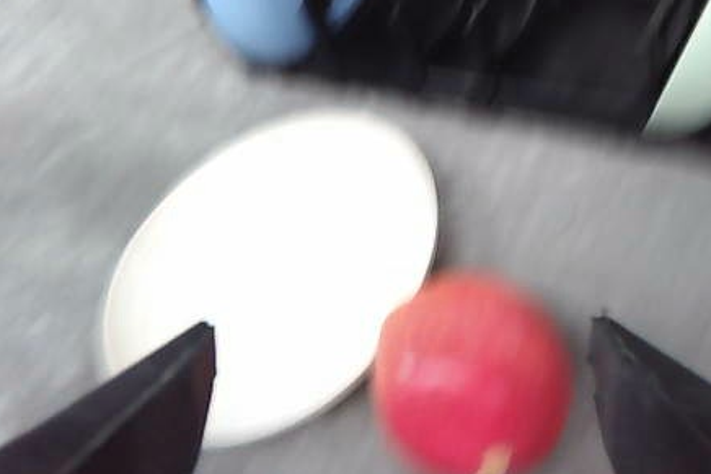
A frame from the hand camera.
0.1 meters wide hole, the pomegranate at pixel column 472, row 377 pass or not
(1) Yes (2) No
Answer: 1
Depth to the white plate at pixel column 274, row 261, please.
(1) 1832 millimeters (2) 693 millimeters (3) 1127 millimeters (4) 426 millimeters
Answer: 4
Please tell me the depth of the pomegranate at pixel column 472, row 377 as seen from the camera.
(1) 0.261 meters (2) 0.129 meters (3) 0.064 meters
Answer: 1
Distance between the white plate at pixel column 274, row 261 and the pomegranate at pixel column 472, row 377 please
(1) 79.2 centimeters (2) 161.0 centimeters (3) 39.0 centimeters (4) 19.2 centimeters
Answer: 4
